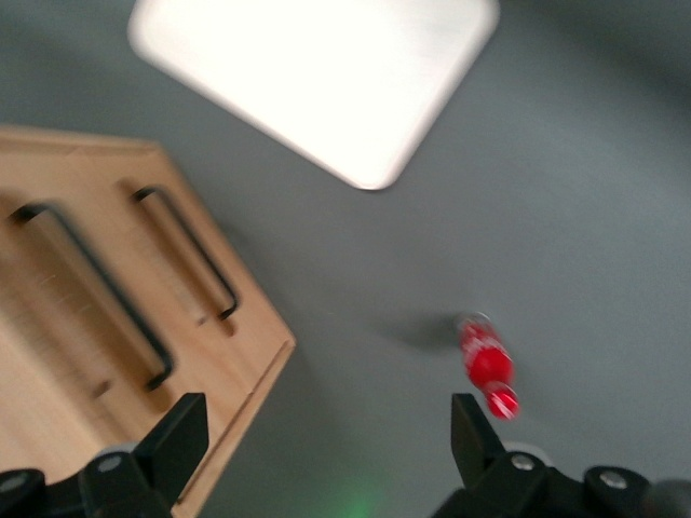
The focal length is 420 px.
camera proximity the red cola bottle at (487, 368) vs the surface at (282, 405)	the red cola bottle at (487, 368)
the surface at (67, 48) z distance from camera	22 in
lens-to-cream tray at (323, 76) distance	21 in
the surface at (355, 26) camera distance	20 in
